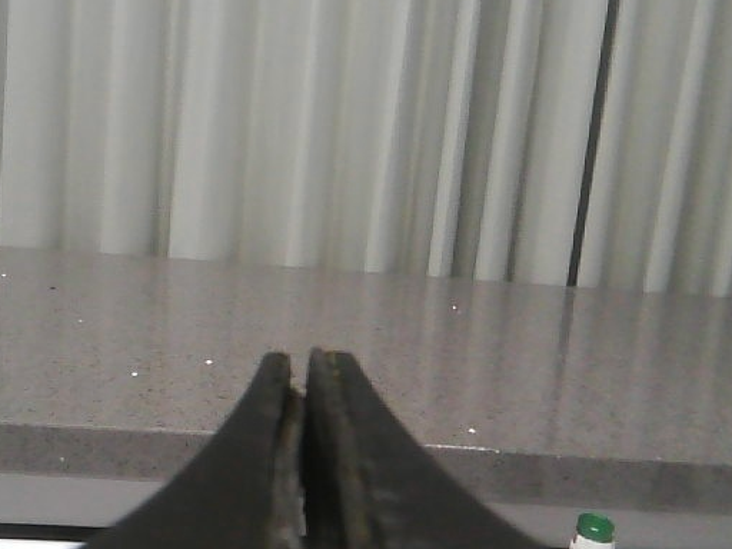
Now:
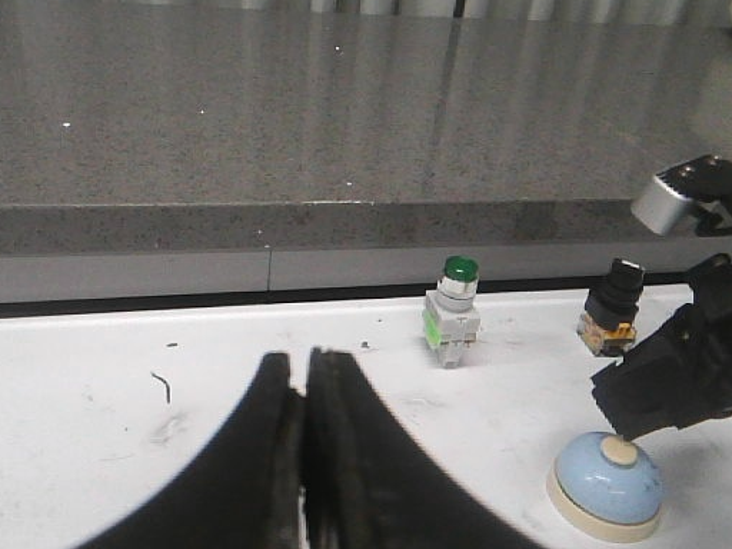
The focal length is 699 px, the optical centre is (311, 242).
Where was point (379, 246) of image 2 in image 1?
[504, 499]
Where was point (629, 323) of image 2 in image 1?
out of view
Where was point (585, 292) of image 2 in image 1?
out of view
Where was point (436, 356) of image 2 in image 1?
out of view
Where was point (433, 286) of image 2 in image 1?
[565, 547]
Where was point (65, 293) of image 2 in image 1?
hidden
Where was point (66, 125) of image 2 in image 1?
[208, 362]
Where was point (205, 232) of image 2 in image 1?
hidden
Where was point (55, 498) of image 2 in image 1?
out of view
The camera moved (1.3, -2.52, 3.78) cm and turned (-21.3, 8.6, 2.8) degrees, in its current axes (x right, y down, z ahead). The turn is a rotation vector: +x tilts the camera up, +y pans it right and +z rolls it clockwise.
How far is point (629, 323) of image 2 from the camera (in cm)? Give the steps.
In image 1: out of view, so can't triangulate
Depth by eye ≈ 53.9 cm
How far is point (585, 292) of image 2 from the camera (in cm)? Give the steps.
In image 1: out of view, so can't triangulate
Depth by eye ≈ 63.2 cm
